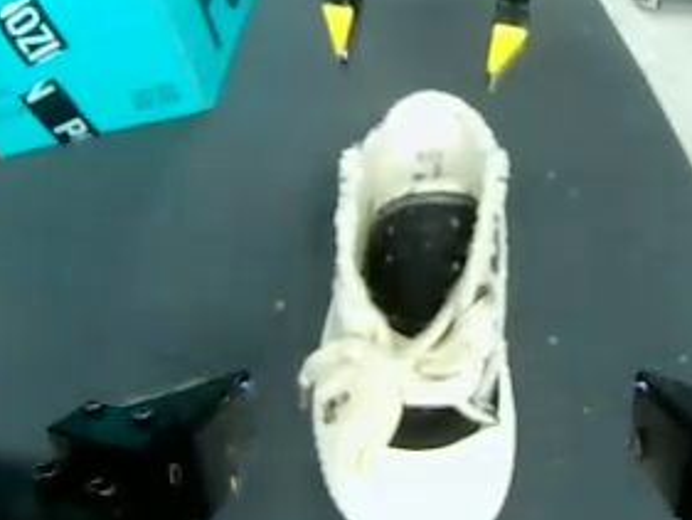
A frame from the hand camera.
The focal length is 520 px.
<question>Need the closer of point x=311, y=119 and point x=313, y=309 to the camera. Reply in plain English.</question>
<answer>point x=313, y=309</answer>
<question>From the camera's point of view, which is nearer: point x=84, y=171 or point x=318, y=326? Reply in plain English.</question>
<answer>Looks like point x=318, y=326.</answer>
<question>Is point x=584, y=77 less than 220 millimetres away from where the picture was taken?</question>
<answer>no</answer>
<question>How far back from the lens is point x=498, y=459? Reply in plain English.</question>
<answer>About 216 millimetres from the camera.</answer>
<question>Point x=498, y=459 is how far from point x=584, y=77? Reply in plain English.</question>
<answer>That's roughly 317 millimetres.</answer>
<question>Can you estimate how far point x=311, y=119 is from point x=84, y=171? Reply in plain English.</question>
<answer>Approximately 213 millimetres.</answer>
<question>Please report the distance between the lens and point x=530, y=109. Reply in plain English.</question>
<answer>It's about 368 millimetres away.</answer>
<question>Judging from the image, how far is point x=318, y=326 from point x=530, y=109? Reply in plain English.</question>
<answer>About 227 millimetres, straight-line.</answer>
